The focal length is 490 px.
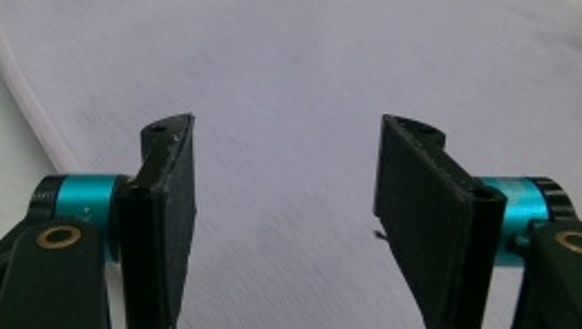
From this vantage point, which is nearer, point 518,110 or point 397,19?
point 518,110

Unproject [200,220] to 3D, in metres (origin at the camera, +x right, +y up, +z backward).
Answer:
(-0.031, -0.019, -0.162)

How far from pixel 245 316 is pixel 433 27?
0.219 meters

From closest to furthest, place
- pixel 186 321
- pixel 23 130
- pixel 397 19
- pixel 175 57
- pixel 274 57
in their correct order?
1. pixel 186 321
2. pixel 23 130
3. pixel 175 57
4. pixel 274 57
5. pixel 397 19

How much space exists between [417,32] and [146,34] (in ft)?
0.516

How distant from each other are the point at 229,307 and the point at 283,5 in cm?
17.6

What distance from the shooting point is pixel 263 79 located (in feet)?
0.716

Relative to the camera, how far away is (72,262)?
0.061m

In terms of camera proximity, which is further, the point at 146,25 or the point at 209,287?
the point at 146,25

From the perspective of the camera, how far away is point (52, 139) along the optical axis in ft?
0.531

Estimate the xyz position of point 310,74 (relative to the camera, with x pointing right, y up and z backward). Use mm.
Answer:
(8, 43, -231)

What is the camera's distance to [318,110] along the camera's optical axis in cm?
21.6

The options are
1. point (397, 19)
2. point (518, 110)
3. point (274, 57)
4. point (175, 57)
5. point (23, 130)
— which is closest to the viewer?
point (23, 130)

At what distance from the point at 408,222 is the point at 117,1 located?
7.55 inches

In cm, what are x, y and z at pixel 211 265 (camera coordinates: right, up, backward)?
(-2.5, -3.1, -15.3)

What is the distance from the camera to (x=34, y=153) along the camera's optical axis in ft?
0.519

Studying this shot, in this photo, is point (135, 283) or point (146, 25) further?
point (146, 25)

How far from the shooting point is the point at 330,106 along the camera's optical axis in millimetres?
220

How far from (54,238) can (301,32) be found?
0.206 metres

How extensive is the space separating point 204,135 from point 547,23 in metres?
0.276

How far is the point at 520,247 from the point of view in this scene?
0.268ft

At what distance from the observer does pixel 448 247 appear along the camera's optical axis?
0.079 m

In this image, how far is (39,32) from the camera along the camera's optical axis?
0.639 feet
